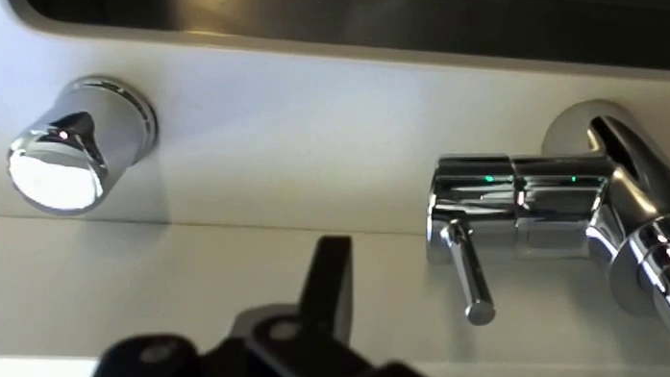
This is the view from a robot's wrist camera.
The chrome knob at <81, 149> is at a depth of 299 millimeters.
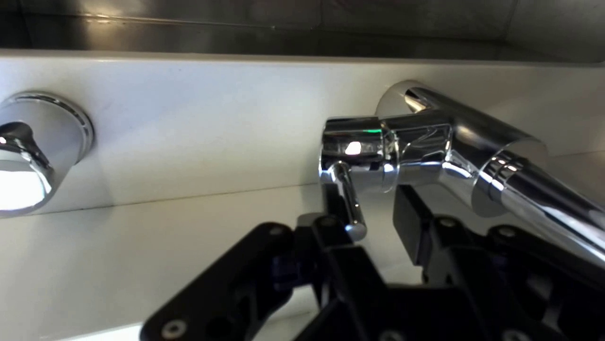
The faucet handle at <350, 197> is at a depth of 173 millimeters.
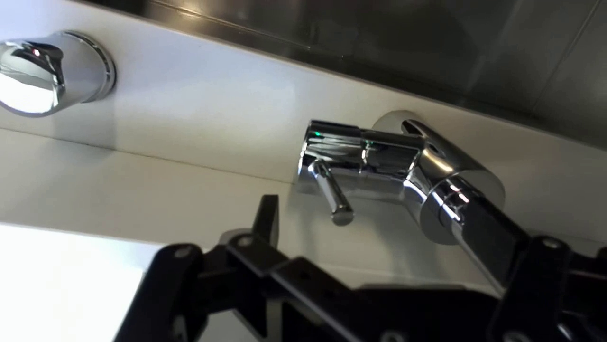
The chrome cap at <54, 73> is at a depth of 187 millimeters.
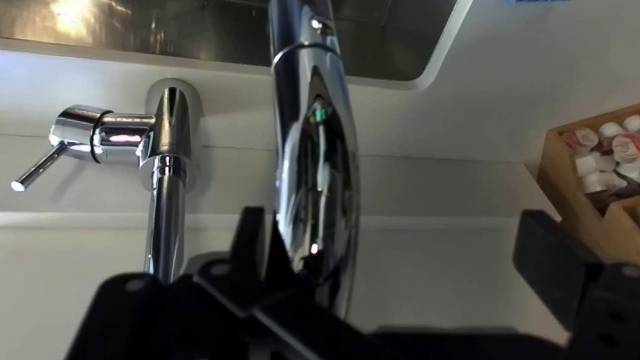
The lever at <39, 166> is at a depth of 369 millimeters.
